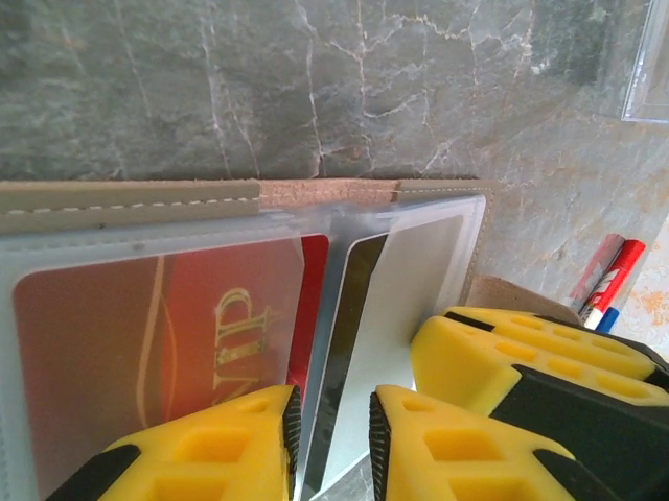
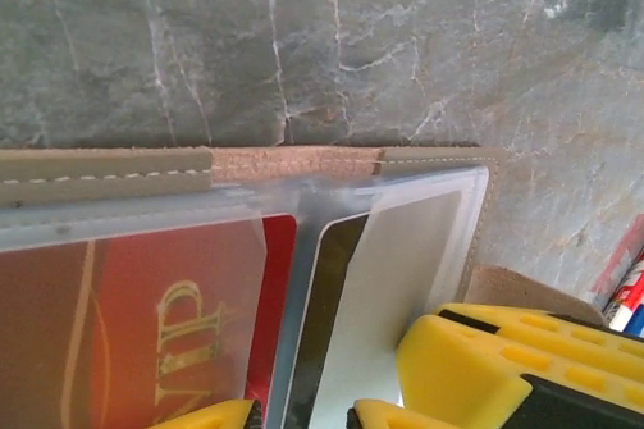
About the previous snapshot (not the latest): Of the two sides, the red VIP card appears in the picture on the left.
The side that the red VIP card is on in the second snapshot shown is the left.
